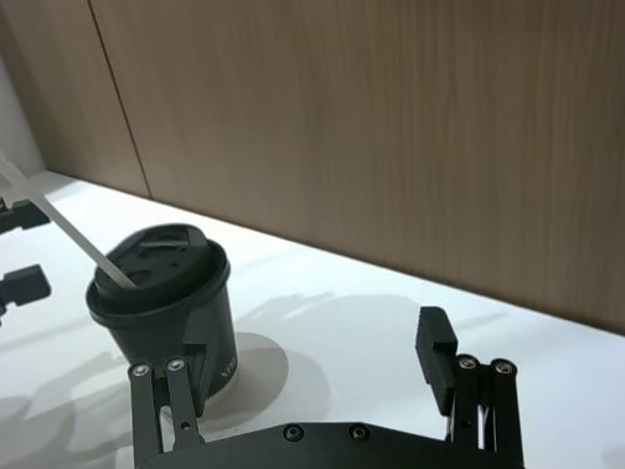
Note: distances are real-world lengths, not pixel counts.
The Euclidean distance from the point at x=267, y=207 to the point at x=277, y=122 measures 11cm.
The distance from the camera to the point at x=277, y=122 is 44cm.
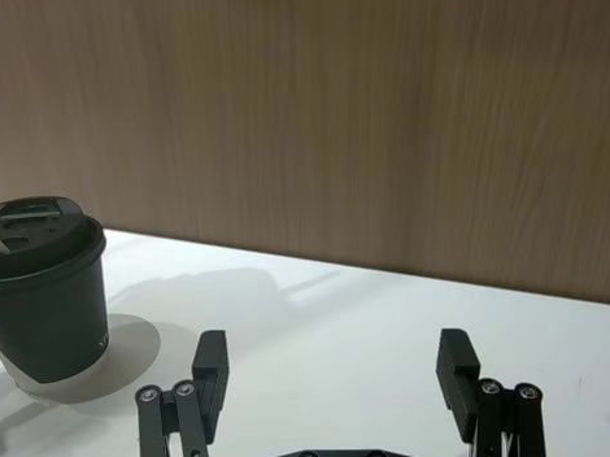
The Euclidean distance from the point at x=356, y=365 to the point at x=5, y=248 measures 23cm.
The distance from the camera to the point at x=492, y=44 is 35cm.
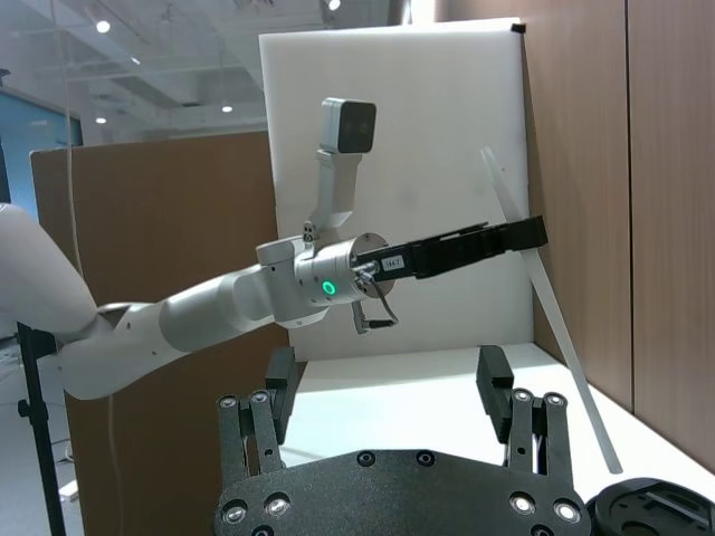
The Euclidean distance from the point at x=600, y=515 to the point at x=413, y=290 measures 65cm.
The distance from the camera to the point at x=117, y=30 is 363cm.
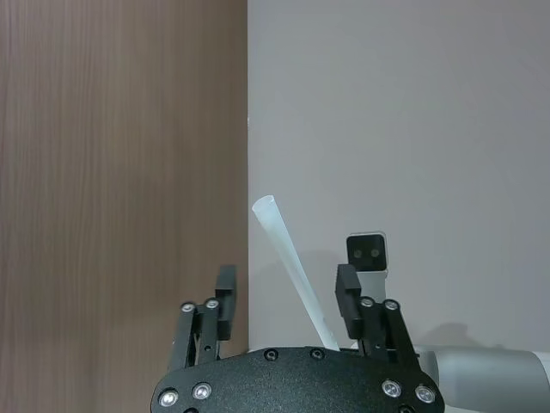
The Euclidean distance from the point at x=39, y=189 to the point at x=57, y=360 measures 21cm.
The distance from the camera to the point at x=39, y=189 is 38cm.
